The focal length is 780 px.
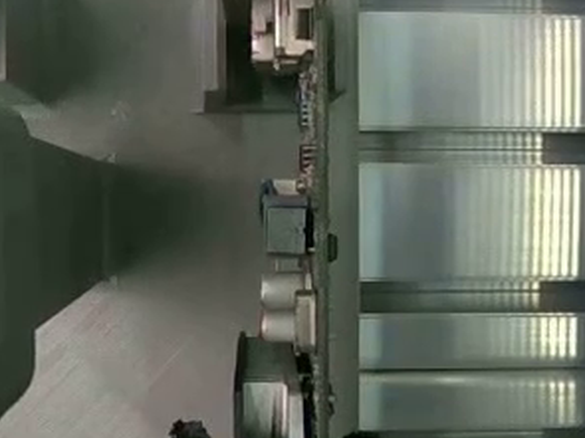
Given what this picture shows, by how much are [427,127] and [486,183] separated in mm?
22

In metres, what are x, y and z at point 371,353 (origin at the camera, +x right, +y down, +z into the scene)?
(0.021, 0.036, 0.211)

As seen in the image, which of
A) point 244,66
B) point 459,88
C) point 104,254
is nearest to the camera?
point 244,66

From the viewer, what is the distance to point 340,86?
7.85 inches

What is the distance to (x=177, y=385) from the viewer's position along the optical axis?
0.199 m

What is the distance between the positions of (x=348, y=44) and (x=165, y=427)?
109mm

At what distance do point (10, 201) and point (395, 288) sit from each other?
0.512 ft

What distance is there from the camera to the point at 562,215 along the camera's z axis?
0.213 metres

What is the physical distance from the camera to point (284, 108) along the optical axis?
19.3cm

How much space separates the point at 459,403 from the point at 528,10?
4.19 inches

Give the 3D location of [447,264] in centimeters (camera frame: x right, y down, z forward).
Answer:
(4.1, 1.2, 21.1)

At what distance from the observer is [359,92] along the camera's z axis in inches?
8.16

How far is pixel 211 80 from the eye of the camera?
0.525ft

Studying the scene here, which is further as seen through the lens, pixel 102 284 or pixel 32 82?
pixel 102 284

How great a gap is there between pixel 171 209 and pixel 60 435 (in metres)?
0.065

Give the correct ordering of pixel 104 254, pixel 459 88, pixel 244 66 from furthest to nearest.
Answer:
pixel 459 88 → pixel 104 254 → pixel 244 66

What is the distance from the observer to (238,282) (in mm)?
200

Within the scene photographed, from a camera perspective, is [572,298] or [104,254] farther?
[572,298]

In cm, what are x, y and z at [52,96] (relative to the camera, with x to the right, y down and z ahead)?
(-6.0, -3.1, 19.2)

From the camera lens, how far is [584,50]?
0.212m

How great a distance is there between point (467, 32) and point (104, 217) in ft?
0.348

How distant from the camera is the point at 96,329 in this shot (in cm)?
19.6

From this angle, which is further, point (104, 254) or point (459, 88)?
point (459, 88)
